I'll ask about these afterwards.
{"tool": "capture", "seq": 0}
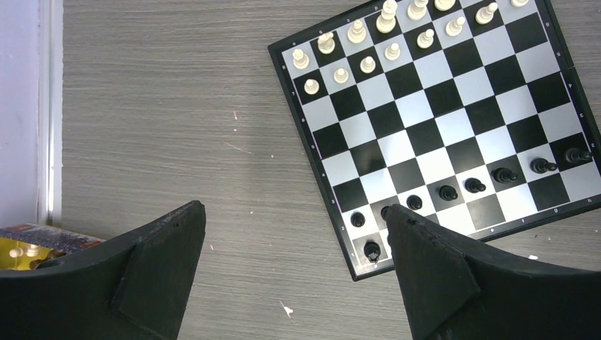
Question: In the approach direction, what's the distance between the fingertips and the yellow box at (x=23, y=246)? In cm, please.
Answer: 9.5

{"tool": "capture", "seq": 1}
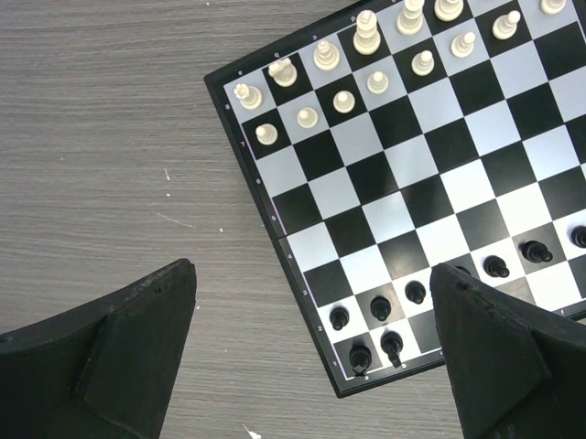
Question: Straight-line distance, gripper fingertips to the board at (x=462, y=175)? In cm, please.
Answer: 18.9

